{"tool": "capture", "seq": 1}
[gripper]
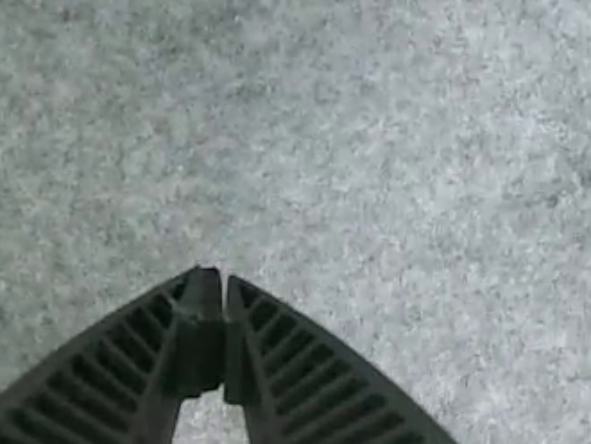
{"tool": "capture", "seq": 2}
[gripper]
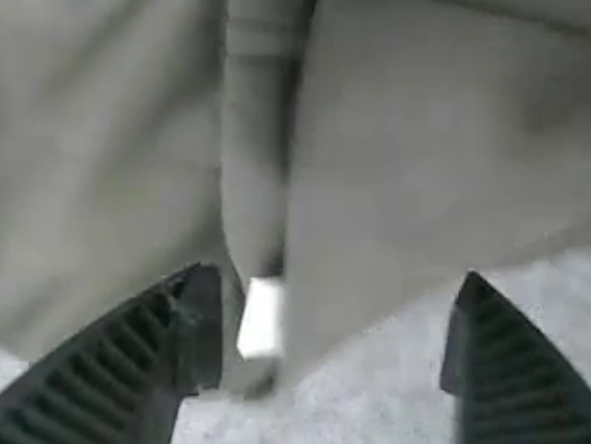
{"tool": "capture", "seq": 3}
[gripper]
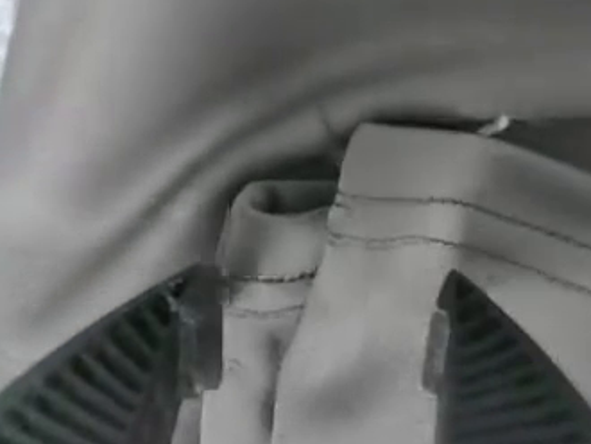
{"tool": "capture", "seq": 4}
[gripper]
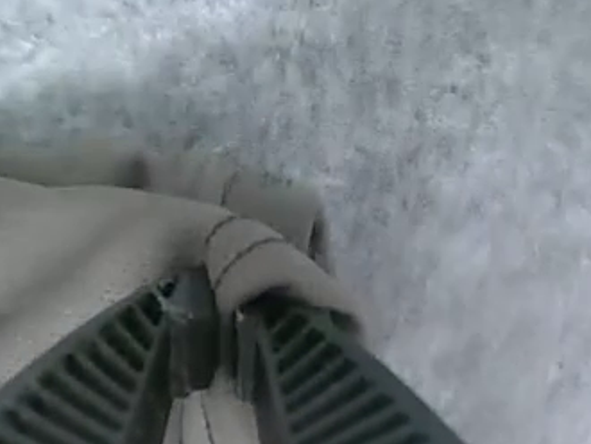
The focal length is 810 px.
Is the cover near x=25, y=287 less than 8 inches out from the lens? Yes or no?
yes
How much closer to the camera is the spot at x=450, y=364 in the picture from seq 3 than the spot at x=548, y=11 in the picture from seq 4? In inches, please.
3.0 inches
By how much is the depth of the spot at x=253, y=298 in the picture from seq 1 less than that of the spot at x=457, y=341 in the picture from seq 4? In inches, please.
2.8 inches
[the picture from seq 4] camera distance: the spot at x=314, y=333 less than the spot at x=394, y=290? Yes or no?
yes
